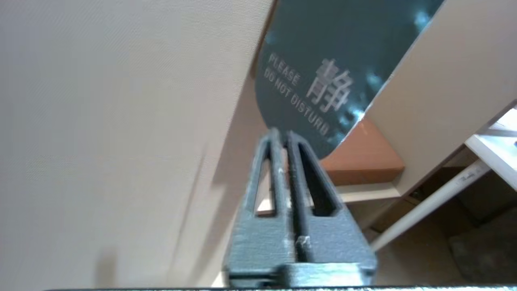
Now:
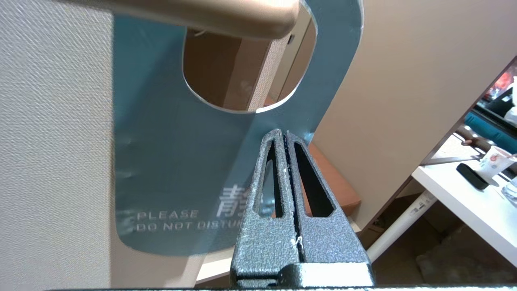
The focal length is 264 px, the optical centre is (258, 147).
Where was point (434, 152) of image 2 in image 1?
[494, 121]
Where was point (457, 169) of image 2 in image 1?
[515, 144]
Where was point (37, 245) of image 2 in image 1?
[184, 115]
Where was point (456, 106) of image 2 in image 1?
out of view
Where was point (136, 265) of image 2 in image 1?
[234, 159]
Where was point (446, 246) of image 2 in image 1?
[484, 230]
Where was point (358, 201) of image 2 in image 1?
[401, 167]
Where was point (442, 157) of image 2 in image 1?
[500, 129]
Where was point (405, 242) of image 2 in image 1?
[439, 223]
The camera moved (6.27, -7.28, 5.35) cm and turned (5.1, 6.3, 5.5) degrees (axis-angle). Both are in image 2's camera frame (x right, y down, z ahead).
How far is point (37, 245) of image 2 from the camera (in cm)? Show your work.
Match in image 1: (184, 115)
Lens distortion: small
With the camera's turn undone = (184, 115) rotated by (-5.1, -6.3, -5.5) degrees = (150, 147)
Parallax in x = 150 - 37 = 113 px
Pixels from centre = 150 - 258 = -108 px
Depth = (focal length * move right - pixels from centre * move ahead) / parallax = (264 * 6.27 - (-108) * 5.35) / 113 = (1655.28 - (-577.8)) / 113 = 2233.08 / 113 = 19.8 cm
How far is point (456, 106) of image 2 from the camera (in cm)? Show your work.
Match in image 1: out of view, so can't triangulate
Estimated depth ≈ 63.8 cm
